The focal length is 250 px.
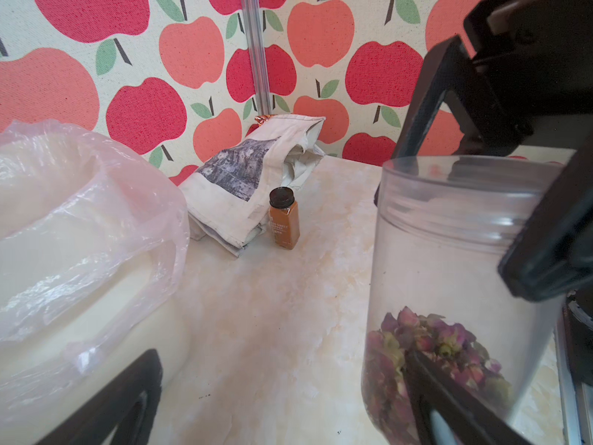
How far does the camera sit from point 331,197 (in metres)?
0.578

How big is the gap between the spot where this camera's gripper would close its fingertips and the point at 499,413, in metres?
0.086

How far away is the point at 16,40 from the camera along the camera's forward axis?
34.7cm

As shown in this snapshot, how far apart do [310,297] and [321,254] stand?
0.086 metres

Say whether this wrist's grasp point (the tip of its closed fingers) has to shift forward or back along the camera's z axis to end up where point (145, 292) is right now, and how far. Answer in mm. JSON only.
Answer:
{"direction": "forward", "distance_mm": 109}

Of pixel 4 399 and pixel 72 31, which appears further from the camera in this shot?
pixel 72 31

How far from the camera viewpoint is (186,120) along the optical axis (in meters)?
0.614

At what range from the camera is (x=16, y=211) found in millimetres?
264

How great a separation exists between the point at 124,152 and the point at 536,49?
293 millimetres

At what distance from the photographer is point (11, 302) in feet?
0.427

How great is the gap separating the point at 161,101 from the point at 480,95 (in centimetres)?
62.3

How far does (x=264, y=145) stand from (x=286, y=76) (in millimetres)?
325

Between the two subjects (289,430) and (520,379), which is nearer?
(520,379)

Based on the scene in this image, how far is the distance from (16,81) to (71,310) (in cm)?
43.1

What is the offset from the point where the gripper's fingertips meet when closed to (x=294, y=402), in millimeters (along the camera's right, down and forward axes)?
(2, 152, 204)

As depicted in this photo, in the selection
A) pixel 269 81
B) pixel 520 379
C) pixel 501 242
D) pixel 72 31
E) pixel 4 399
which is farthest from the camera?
pixel 269 81

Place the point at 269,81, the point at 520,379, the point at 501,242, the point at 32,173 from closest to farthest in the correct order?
the point at 501,242 → the point at 520,379 → the point at 32,173 → the point at 269,81

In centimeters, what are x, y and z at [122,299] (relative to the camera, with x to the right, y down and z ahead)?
(-13.9, 5.8, 19.3)

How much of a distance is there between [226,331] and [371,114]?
59.4cm

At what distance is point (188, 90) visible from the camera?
0.597 m

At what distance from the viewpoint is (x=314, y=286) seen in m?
0.412

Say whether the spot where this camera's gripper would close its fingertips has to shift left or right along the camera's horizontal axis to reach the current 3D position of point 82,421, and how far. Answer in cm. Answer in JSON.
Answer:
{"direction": "left", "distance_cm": 4.9}

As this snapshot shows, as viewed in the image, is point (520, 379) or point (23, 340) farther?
point (23, 340)

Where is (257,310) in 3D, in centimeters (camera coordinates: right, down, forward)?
(-6.3, 12.8, 38.8)

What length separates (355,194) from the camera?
57.7cm

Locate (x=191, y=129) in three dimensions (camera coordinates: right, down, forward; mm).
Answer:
(-276, -227, 634)

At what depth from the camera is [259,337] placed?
1.173ft
